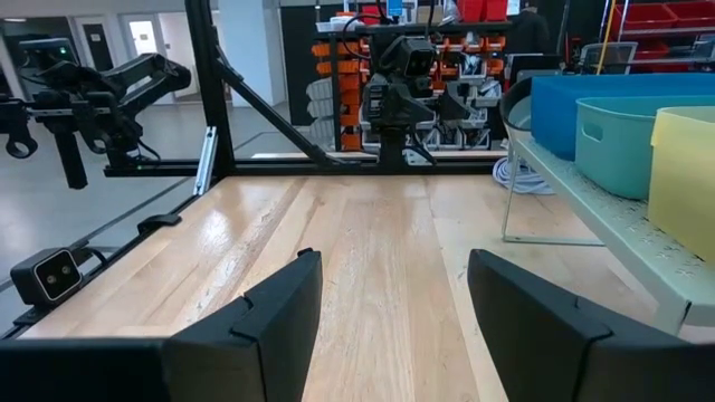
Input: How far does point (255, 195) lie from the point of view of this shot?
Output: 67.2 cm
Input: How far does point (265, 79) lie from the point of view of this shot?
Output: 498.5 cm
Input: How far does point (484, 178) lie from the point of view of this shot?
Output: 72.4 cm
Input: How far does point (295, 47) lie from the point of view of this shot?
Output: 390.5 cm
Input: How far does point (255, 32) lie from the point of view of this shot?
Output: 480.4 cm
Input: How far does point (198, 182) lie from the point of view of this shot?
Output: 69.7 cm
